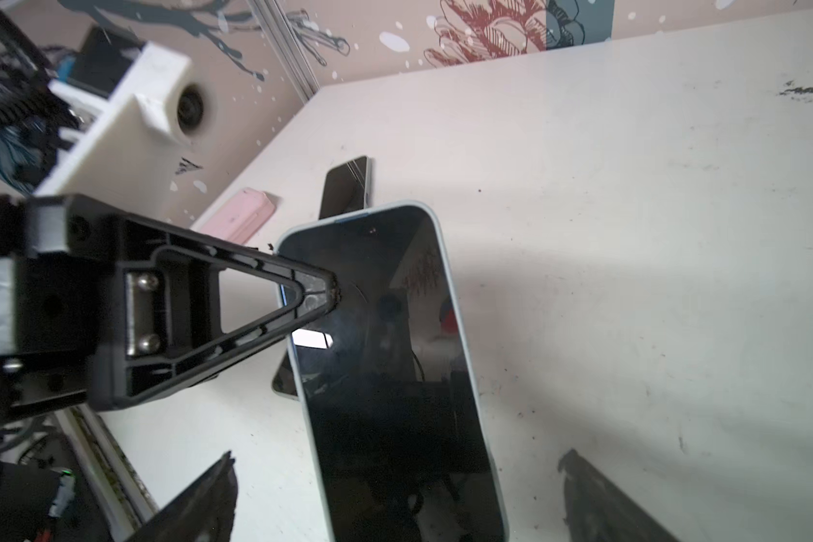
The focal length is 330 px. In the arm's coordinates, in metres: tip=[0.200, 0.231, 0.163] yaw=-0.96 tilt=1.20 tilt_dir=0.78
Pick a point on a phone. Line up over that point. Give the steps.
Phone: at (390, 377)
Going straight down, the gripper lands at: (452, 506)
Error right in the picture ≈ -0.013 m
Error up in the picture ≈ 0.039 m
Picture right, in the arm's axes = (cos(yaw), sin(yaw)) = (cos(-0.96), sin(-0.96)) = (0.574, -0.819)
Picture up, in the arm's axes = (-sin(yaw), cos(yaw)) = (0.819, 0.574)
Move = error right * picture right + error up * picture up = -0.013 * (0.574, -0.819) + 0.039 * (0.819, 0.574) = (0.024, 0.033) m
Target = tip + move = (0.200, 0.231) + (0.024, 0.033) = (0.224, 0.264) m
Distance to move = sqrt(0.024^2 + 0.033^2) = 0.041 m
Lined up already (within 0.02 m)? 0.041 >= 0.02, so no
